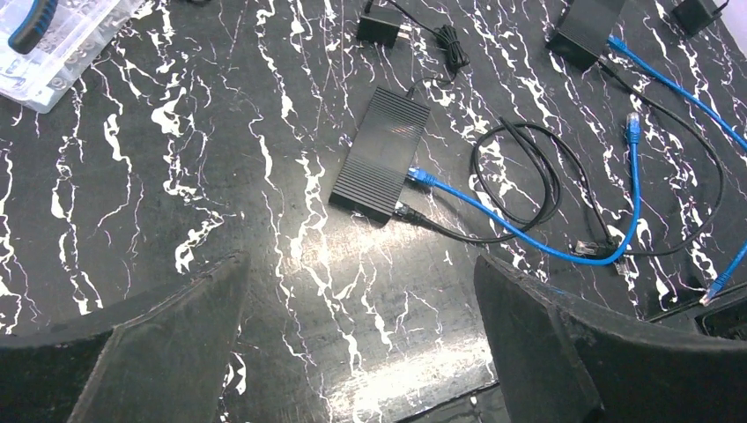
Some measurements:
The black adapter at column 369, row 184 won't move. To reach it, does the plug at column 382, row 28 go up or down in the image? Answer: down
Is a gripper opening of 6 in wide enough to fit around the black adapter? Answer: Yes
